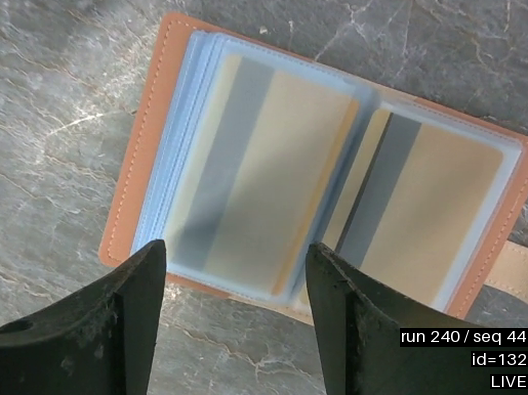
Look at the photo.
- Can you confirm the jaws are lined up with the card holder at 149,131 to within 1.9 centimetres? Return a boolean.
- False
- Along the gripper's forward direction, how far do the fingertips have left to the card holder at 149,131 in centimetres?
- Approx. 4.2 centimetres
